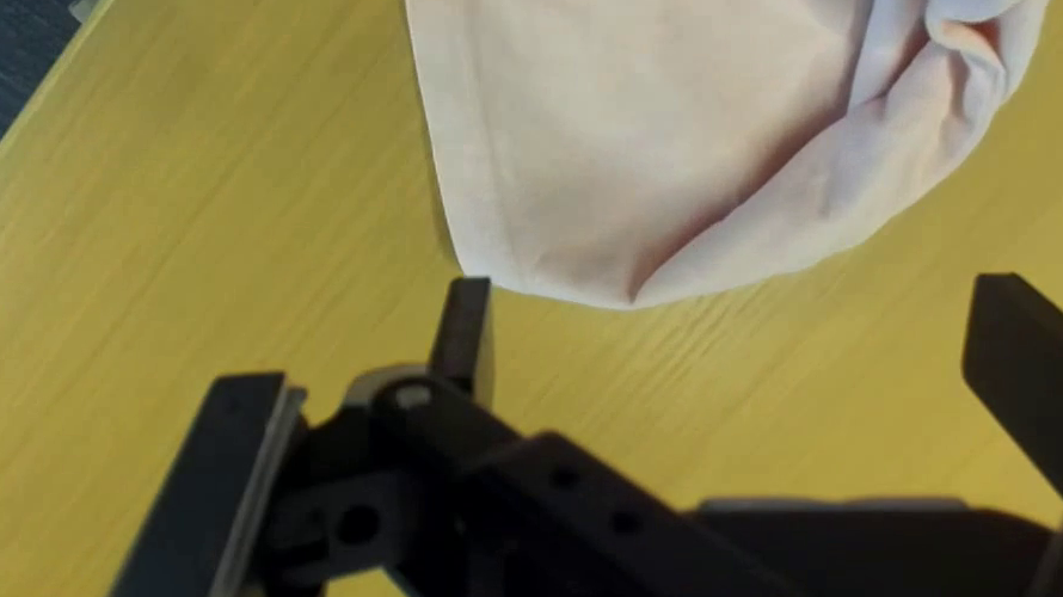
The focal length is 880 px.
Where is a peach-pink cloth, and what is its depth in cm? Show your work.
Location: (650, 49)
Edge pixels: (413, 48), (1034, 48)
Size in pixels = 1034 - 413 = 621 px
Actual size: about 18.8 cm
Distance from the camera = focal length * actual size / size in pixels = 880 * 18.8 / 621 = 26.6 cm
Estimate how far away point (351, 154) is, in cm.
27.0
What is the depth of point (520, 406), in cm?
32.1
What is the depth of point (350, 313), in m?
0.291
